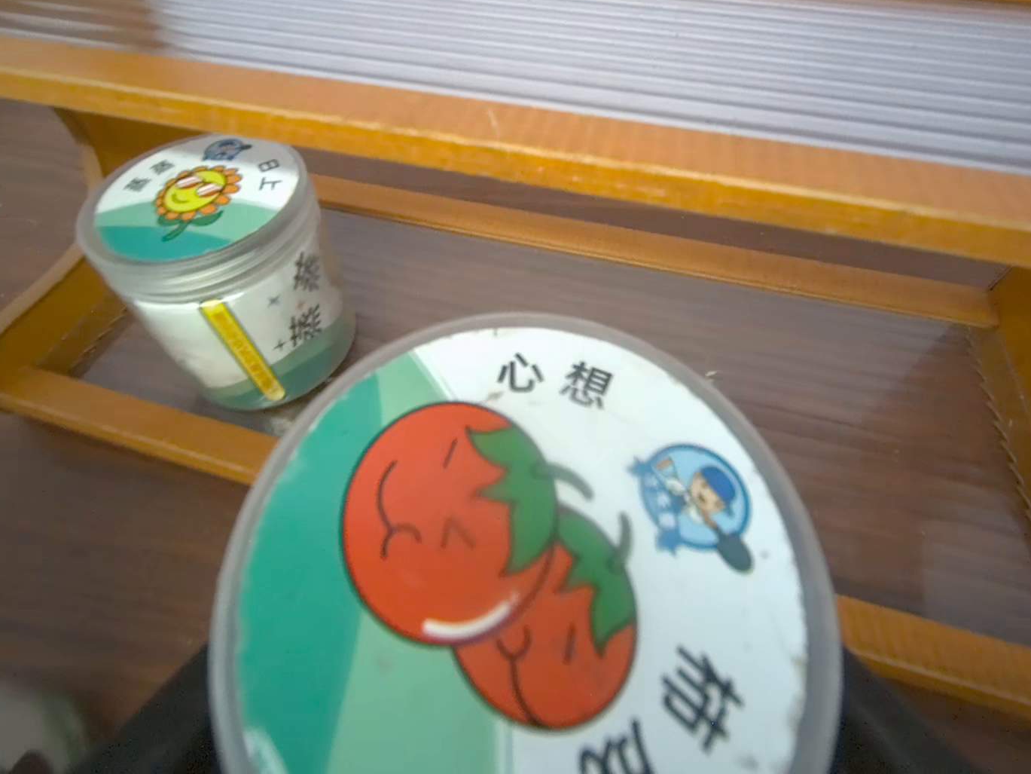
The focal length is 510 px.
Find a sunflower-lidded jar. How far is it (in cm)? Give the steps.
Pixel: (216, 277)
Edge pixels: (152, 335), (315, 192)
Span in pixels = √((315 − 152)² + (335 − 192)²) = 217 px
True span ≈ 8.2 cm
Depth = focal length × true span ÷ span in pixels = 510 × 8.2 ÷ 217 = 19.3 cm
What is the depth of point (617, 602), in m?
0.067
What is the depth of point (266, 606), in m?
0.067
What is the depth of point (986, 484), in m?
0.225
